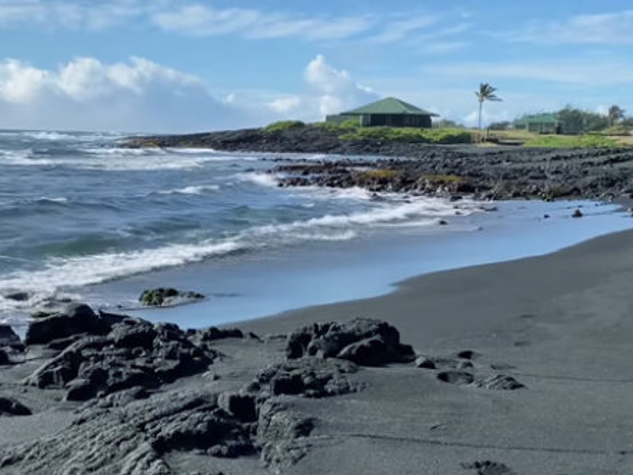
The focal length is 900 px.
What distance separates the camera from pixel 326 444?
4.53 meters

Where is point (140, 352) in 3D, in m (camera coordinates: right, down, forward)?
(-1.29, 0.85, 6.52)

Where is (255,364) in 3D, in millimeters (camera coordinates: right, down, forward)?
(-452, 930, 6555)

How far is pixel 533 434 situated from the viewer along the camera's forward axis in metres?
4.77

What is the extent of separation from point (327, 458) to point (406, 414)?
86cm

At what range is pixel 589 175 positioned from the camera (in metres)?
34.5

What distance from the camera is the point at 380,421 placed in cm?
493

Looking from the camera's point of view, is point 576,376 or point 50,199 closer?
point 576,376

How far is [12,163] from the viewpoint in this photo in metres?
47.2

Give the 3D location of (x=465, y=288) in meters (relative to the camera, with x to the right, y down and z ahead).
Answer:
(1.84, 0.63, 11.23)

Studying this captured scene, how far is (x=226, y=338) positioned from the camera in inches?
298

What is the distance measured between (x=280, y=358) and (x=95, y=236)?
36.4 feet

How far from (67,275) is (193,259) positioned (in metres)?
2.42

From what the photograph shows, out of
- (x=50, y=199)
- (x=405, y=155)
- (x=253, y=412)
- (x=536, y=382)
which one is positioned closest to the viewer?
(x=253, y=412)

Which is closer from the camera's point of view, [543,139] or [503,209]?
[503,209]

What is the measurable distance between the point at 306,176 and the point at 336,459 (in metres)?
36.2

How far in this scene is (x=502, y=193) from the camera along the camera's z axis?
29516 mm

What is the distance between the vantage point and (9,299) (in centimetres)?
1076

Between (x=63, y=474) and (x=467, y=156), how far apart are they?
173 feet

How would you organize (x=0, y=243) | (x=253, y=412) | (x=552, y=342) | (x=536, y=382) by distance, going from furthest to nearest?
(x=0, y=243) → (x=552, y=342) → (x=536, y=382) → (x=253, y=412)

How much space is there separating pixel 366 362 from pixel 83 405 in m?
1.95

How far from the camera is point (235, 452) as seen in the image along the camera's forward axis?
4383 millimetres

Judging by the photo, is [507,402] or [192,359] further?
[192,359]
